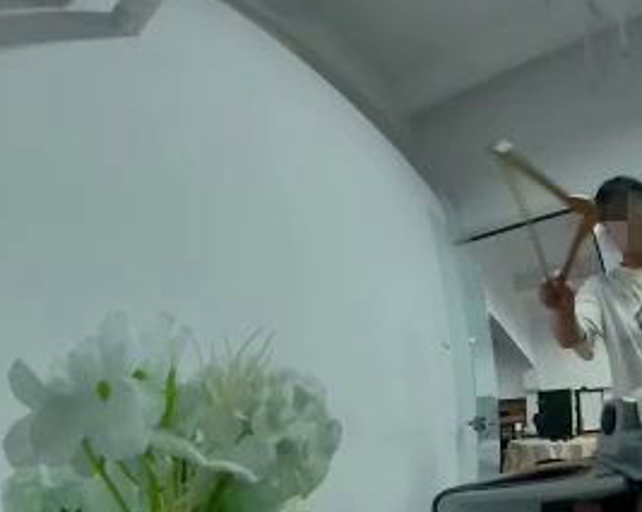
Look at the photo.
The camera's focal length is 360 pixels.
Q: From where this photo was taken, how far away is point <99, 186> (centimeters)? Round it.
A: 61 centimeters
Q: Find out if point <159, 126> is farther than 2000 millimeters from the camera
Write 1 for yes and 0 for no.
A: 0
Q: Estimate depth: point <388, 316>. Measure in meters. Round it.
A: 1.45 meters
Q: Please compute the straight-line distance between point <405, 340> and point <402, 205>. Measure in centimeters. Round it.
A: 76 centimeters
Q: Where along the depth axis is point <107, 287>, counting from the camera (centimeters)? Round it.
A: 55 centimeters
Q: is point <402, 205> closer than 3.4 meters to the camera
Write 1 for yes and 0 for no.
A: 1
